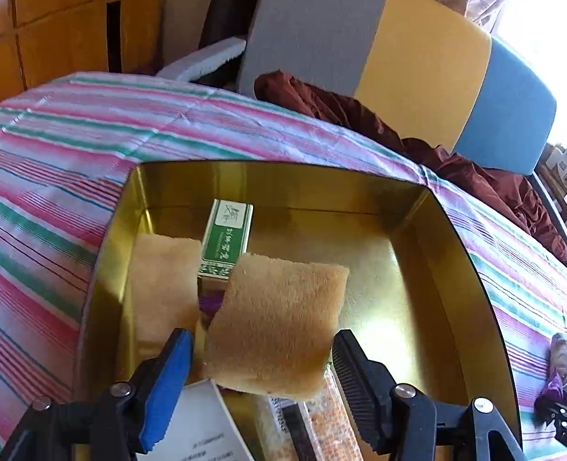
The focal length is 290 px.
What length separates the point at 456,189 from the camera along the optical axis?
1.288 feet

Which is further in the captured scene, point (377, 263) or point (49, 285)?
point (377, 263)

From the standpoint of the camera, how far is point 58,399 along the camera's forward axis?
4.66 inches

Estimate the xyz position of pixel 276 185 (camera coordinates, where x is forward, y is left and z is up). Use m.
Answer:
(0.249, 0.006, 0.039)

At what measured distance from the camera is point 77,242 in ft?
0.66

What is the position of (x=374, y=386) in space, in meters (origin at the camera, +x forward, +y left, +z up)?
(0.074, -0.029, -0.047)

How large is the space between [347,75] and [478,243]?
2.265ft

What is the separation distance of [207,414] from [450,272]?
231 mm

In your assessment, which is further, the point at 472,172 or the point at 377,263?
the point at 472,172

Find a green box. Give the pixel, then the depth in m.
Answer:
(226, 240), 0.193 m

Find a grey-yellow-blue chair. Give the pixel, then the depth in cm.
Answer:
(402,46), 69.3 cm

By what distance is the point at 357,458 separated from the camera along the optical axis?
11.8 centimetres

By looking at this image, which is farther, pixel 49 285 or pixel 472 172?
pixel 472 172

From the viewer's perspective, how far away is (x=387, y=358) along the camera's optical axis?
193mm

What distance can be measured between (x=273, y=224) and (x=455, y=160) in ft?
1.18

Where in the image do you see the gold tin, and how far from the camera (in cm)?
(425, 231), 26.4 cm

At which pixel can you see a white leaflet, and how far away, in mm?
(208, 458), 85 mm

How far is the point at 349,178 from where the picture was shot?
253mm

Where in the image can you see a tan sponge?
(277, 324)

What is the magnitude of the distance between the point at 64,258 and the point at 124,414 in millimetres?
194

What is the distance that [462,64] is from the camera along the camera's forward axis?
66.5 cm

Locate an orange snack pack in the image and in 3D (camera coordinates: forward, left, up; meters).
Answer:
(319, 444), at (0.121, -0.022, -0.114)

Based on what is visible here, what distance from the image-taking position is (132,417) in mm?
57
